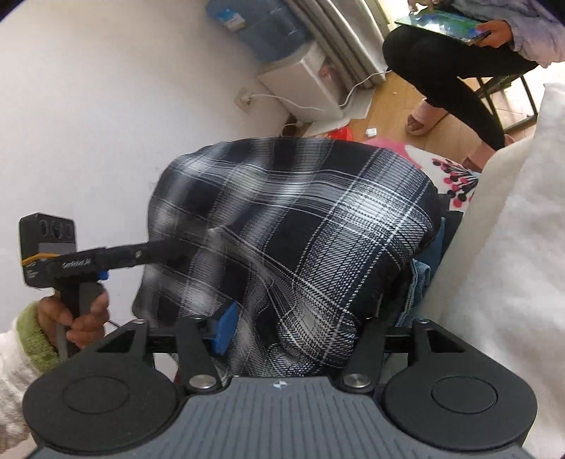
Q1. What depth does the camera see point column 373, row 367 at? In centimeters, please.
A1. 6.2 cm

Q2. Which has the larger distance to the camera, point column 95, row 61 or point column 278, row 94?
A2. point column 278, row 94

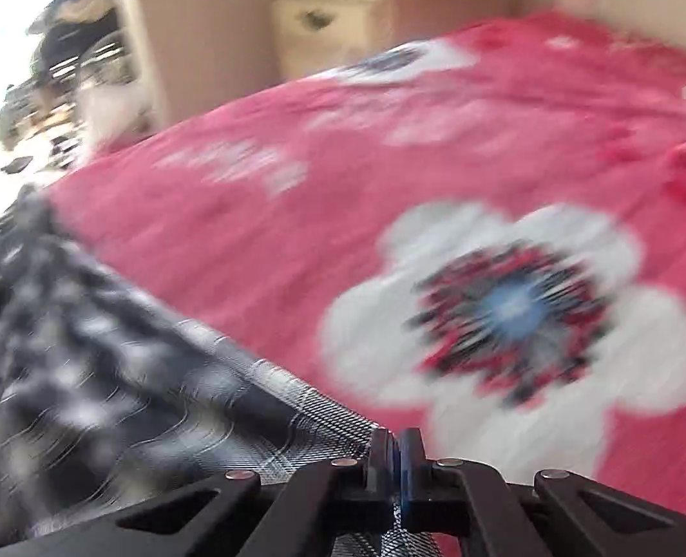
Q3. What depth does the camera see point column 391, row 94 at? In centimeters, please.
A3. 50.5 cm

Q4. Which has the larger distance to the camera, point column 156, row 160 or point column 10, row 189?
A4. point column 10, row 189

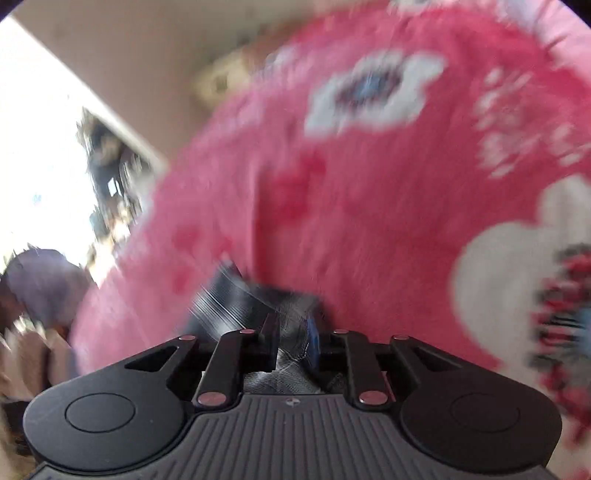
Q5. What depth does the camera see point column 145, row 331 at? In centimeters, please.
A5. 33.4 cm

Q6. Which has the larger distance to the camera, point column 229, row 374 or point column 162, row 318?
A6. point column 162, row 318

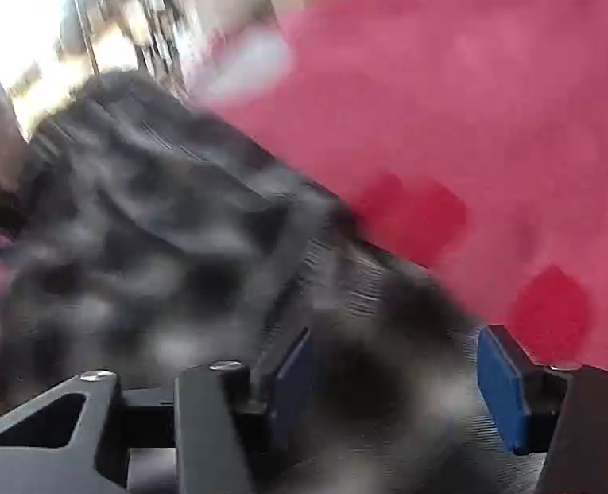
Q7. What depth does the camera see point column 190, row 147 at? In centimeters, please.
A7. 40.6 cm

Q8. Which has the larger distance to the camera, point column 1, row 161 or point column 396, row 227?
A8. point column 1, row 161

